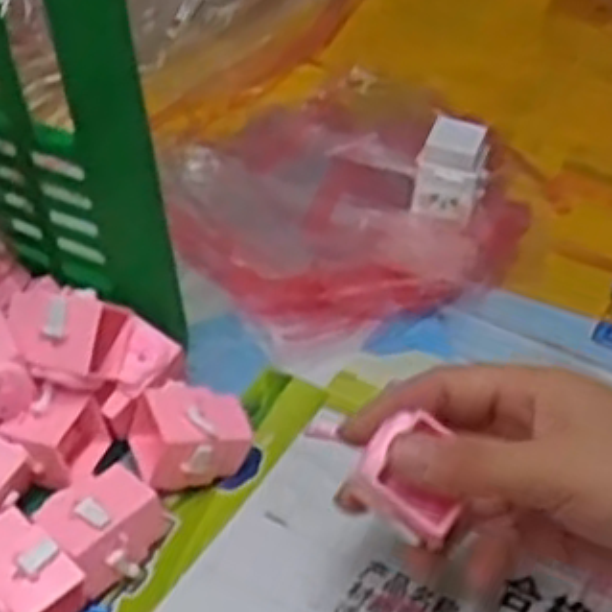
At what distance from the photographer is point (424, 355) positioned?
0.60 meters

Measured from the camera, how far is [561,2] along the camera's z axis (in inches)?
30.85

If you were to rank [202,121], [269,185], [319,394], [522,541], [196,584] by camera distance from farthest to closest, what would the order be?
[202,121]
[269,185]
[319,394]
[196,584]
[522,541]

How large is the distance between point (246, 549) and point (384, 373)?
0.386 ft

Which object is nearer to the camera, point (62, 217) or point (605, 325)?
point (62, 217)

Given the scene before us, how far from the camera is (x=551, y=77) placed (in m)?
0.74

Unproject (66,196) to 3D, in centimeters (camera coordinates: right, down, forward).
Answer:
(-10.6, -4.8, 54.0)

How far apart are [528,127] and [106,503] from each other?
0.34 meters

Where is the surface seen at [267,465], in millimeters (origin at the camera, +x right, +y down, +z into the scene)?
(-18, 74, 562)

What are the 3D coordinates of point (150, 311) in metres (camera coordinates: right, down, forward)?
(-0.073, 0.003, 0.572)

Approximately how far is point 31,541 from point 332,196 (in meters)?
0.27

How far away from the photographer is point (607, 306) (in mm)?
620

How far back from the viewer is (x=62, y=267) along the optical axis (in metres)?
0.58

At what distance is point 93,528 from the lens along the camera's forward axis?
49.0 cm

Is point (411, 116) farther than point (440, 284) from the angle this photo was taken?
Yes

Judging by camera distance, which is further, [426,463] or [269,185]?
[269,185]

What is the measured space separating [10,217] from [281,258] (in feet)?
0.44

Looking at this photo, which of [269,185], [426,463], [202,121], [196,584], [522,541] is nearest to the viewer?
[426,463]

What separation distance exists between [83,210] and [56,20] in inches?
3.97

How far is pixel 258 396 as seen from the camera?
58.9cm

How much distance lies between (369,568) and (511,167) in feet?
0.90

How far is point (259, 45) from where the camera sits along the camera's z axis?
795 millimetres

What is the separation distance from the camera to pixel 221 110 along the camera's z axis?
0.74 m
